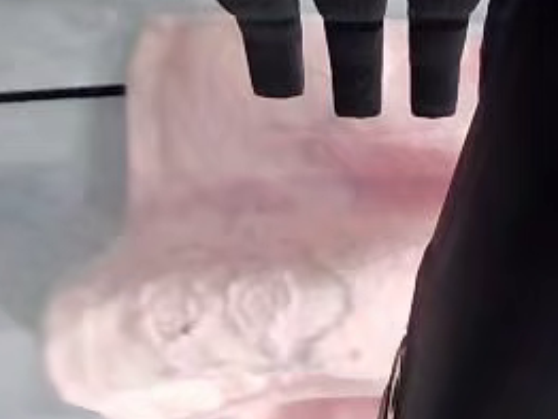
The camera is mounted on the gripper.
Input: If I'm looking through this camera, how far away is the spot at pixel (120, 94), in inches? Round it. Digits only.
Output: 15
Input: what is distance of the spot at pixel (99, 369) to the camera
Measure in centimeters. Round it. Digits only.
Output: 28
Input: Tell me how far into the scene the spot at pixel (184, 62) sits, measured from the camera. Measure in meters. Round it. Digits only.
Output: 0.31
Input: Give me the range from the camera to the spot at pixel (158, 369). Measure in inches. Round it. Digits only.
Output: 11
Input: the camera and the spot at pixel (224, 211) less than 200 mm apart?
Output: nope
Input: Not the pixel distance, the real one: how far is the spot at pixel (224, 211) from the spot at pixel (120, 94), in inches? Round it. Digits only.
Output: 4
